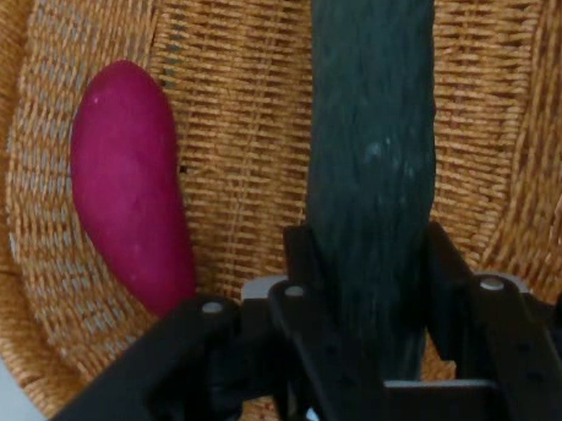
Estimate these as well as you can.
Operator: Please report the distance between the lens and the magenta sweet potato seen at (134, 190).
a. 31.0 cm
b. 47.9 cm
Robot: a
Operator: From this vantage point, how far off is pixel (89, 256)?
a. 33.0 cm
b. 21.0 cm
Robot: a
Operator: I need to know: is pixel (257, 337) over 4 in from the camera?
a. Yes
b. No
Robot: a
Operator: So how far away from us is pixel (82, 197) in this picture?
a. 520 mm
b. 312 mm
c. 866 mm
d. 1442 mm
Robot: b
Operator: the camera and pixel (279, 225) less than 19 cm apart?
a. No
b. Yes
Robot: a
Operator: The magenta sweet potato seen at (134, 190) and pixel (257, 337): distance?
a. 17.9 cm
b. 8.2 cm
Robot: a
